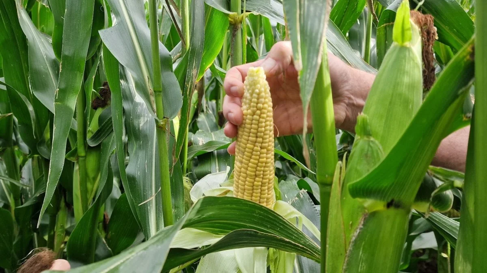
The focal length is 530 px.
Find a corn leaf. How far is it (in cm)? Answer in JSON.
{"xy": [142, 157], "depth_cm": 84.6}
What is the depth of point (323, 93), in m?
0.505
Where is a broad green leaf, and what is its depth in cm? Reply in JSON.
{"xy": [119, 122], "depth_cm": 79.7}
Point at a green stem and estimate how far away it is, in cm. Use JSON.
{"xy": [82, 149], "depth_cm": 93.5}
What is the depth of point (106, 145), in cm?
93.2
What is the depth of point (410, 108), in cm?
51.2
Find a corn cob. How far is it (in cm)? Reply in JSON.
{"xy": [255, 142], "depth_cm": 67.2}
